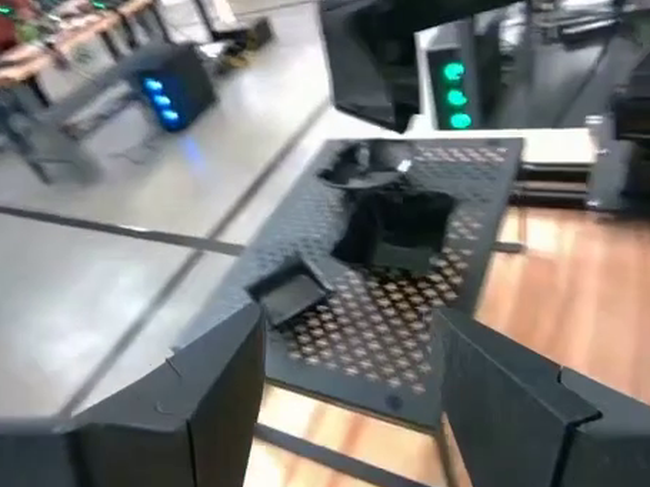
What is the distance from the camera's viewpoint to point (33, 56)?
267.4 centimetres

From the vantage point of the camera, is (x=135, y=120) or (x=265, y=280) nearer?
(x=265, y=280)

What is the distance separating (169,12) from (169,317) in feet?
12.000

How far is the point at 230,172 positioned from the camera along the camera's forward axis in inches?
106.23

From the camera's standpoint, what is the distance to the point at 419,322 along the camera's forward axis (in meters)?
0.335

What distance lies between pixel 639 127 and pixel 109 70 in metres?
3.414

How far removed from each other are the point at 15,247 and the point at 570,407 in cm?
334.1

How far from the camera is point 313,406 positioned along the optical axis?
19.10 inches

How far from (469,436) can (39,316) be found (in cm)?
255.7

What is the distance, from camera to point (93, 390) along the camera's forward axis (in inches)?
68.26

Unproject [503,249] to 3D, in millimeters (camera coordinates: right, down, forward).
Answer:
(218, 7, 570)

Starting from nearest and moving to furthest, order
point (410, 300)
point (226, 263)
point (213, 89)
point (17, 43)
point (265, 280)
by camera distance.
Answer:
point (410, 300) < point (265, 280) < point (226, 263) < point (17, 43) < point (213, 89)

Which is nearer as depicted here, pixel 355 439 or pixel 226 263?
pixel 355 439

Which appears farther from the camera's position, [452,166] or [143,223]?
[143,223]

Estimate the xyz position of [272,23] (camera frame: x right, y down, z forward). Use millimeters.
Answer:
(-526, -2177, 4579)

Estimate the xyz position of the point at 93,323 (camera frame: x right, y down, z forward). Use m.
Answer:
(-1.038, 0.359, 2.036)

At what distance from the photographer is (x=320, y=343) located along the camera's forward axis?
346 mm

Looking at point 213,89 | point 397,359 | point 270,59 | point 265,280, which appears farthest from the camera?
point 270,59

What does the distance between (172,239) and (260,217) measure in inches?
19.23

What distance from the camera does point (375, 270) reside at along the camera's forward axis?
38.4 centimetres

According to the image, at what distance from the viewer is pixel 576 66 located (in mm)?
2194

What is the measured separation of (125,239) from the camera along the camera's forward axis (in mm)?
2491

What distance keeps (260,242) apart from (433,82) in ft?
5.546
